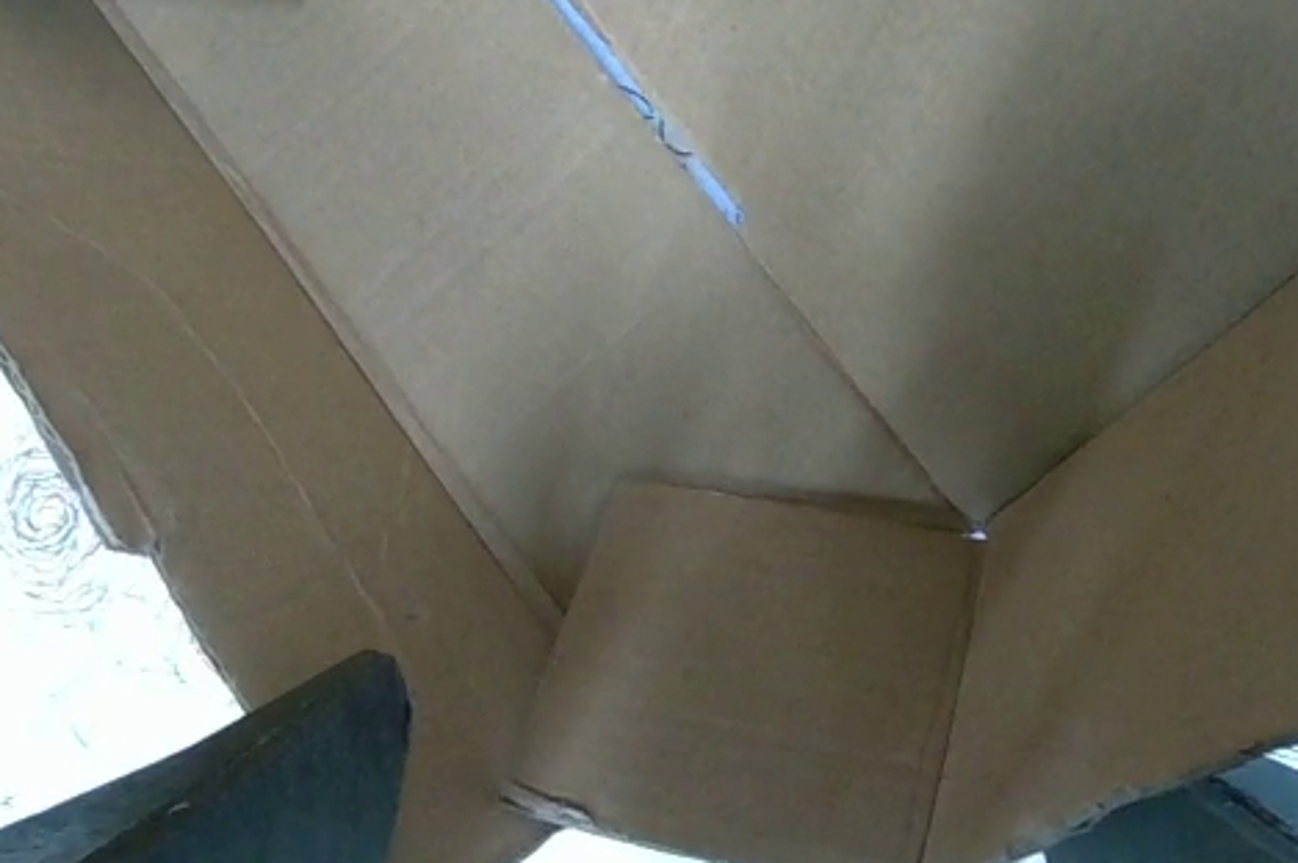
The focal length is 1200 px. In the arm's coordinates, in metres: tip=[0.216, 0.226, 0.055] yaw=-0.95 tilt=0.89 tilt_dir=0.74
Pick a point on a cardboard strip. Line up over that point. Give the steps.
Cardboard strip: pixel (9, 89)
Where the gripper would land: (722, 669)
Gap right in the picture: about -0.099 m
Gap up in the picture: about 0.081 m
Picture right, in the arm's axes = (cos(yaw), sin(yaw)) = (cos(-0.95), sin(-0.95)) = (0.582, -0.813)
Picture up, in the arm's axes = (-sin(yaw), cos(yaw)) = (0.813, 0.582)
Move = gap right * picture right + gap up * picture up = -0.099 * (0.582, -0.813) + 0.081 * (0.813, 0.582) = (0.008, 0.128) m
Goal = tip + move = (0.216, 0.226) + (0.008, 0.128) = (0.224, 0.354) m
Distance to move = sqrt(0.008^2 + 0.128^2) = 0.128 m
Already lined up (within 0.02 m)? 0.128 >= 0.02, so no
